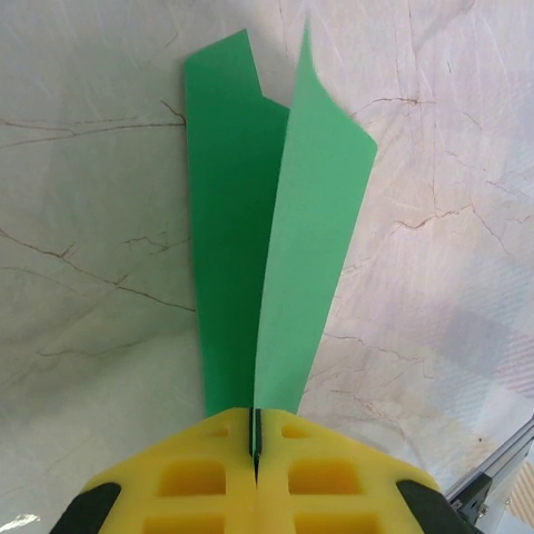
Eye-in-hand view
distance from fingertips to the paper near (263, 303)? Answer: ~37 mm.
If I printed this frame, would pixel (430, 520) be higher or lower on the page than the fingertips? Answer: Lower.
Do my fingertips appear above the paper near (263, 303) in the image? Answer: No.
